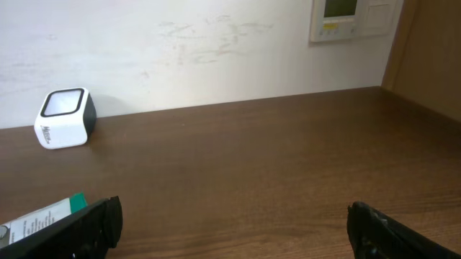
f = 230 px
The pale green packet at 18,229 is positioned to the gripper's left.
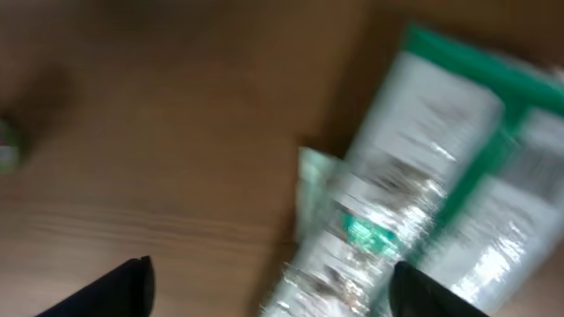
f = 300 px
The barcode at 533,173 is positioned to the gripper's right.
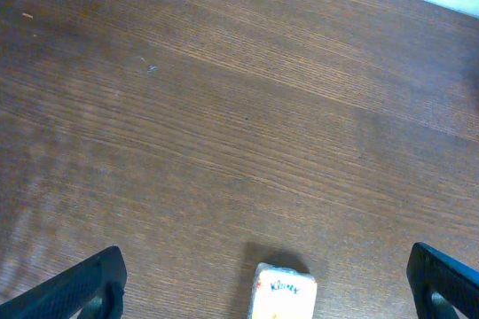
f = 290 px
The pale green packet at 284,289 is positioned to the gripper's right.
